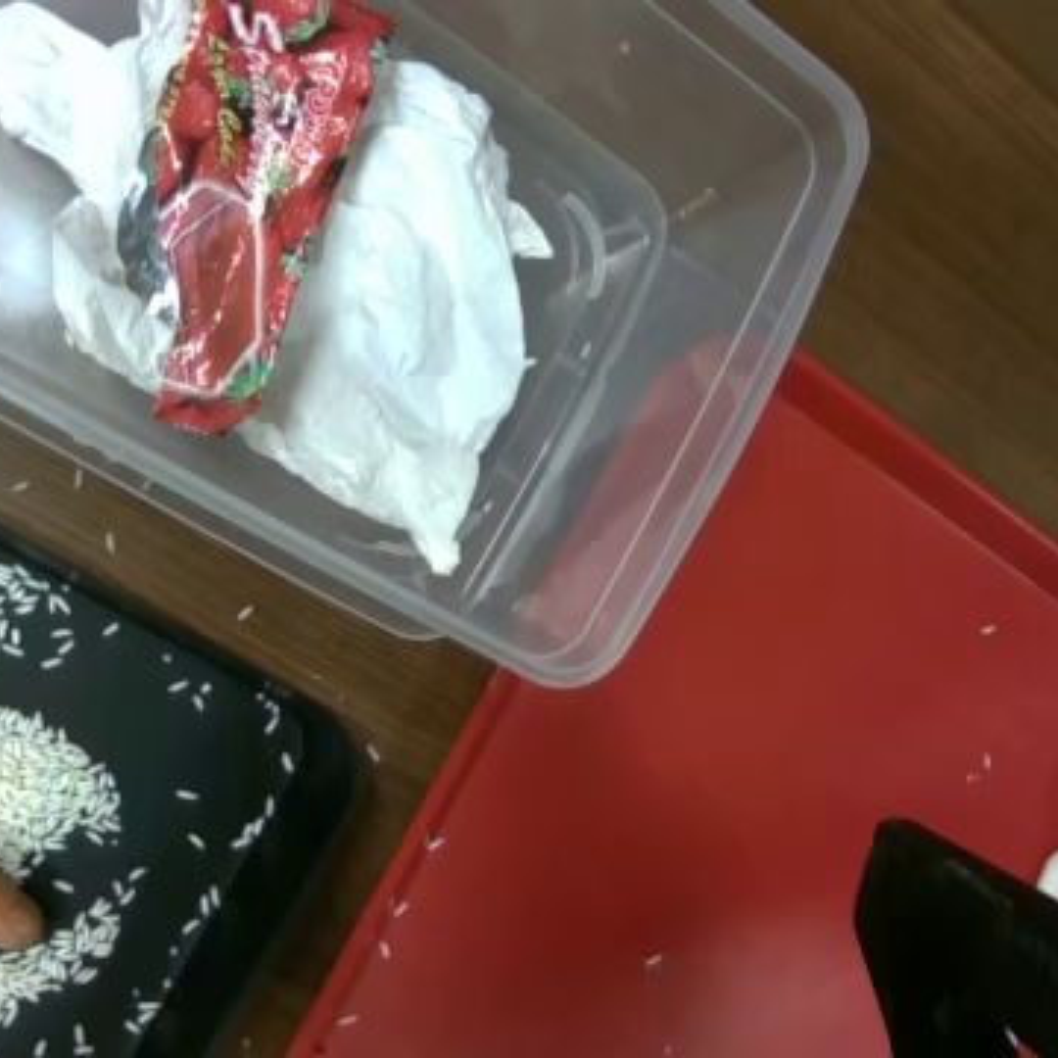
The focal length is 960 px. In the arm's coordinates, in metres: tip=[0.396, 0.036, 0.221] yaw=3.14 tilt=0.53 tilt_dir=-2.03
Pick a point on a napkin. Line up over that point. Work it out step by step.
Napkin: at (404, 327)
Where the gripper would land: (228, 642)
Gap right in the image ≈ 0.052 m
Gap up in the image ≈ 0.102 m
Image right, in the arm's axes = (cos(yaw), sin(yaw)) = (cos(3.14), sin(3.14)) = (-1.000, 0.002)
Image up, in the arm's axes = (-sin(yaw), cos(yaw)) = (-0.002, -1.000)
Move = gap right * image right + gap up * image up = 0.052 * (-1.000, 0.002) + 0.102 * (-0.002, -1.000) = (-0.052, -0.102) m
Target = tip + move = (0.396, 0.036) + (-0.052, -0.102) = (0.344, -0.066) m
Length of the move = sqrt((-0.052)^2 + (-0.102)^2) = 0.114 m
Lined up already (within 0.02 m)? 0.114 >= 0.02, so no
